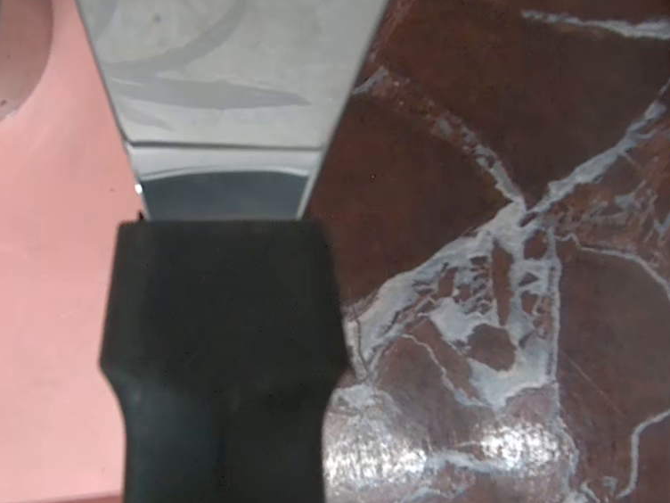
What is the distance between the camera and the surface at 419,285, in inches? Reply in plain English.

Looks like 7.6 inches.

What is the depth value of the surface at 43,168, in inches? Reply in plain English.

7.4 inches or so.

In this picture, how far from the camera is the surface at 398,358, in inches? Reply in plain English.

It's 7.7 inches away.

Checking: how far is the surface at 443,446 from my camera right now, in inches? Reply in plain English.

Approximately 7.8 inches.

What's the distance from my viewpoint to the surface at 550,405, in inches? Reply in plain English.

About 7.7 inches from the camera.

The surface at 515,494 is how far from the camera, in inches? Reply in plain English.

Estimated at 7.9 inches.

